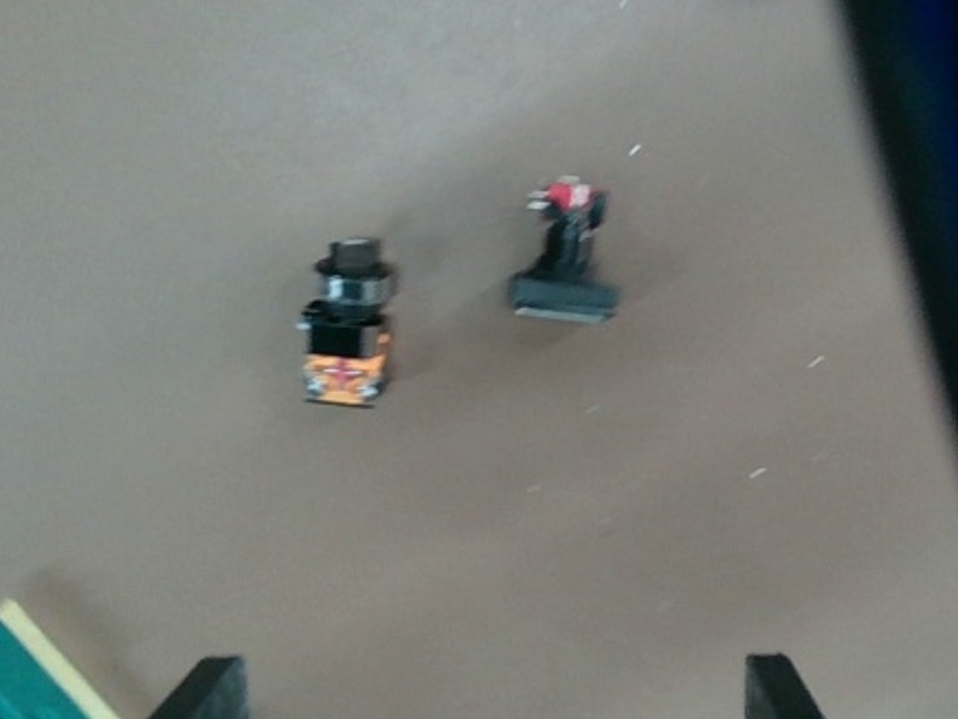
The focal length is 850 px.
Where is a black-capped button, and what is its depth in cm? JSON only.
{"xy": [346, 317], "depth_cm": 39.9}
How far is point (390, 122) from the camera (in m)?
0.399
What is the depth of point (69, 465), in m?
0.437
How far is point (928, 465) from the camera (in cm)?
46.8
